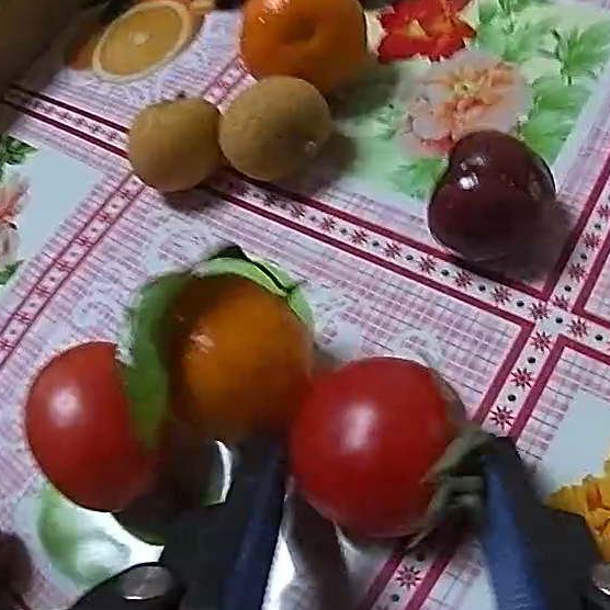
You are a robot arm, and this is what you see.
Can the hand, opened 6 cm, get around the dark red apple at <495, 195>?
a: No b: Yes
b
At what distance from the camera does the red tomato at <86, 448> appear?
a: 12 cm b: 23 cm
a
